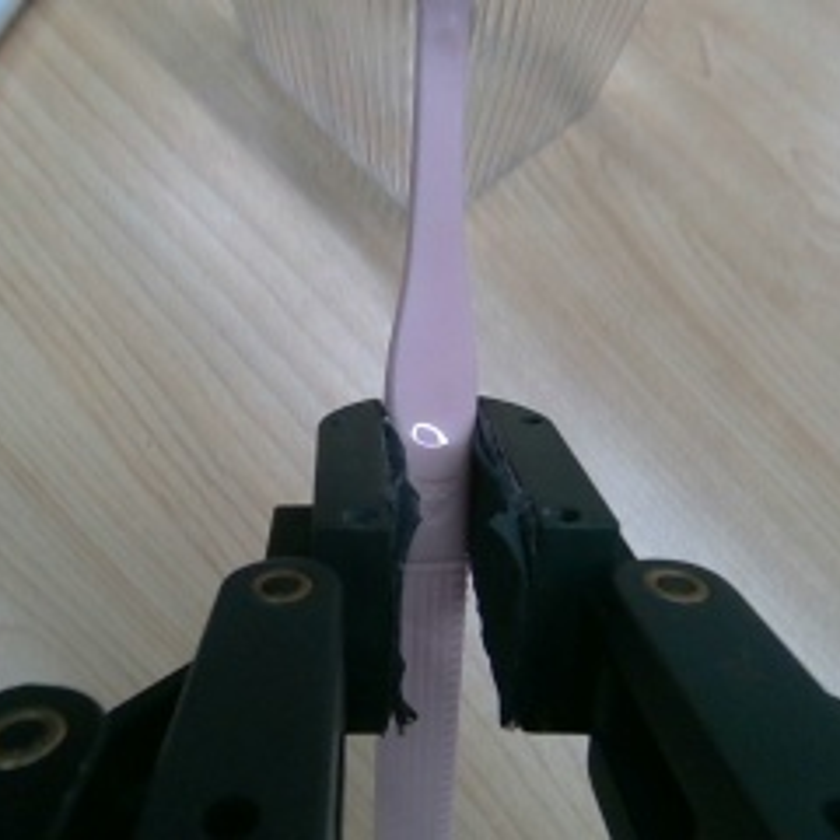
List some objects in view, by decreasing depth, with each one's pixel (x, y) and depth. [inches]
black plastic part: [544, 544], 3.6 in
black plastic part: [250, 747], 2.5 in

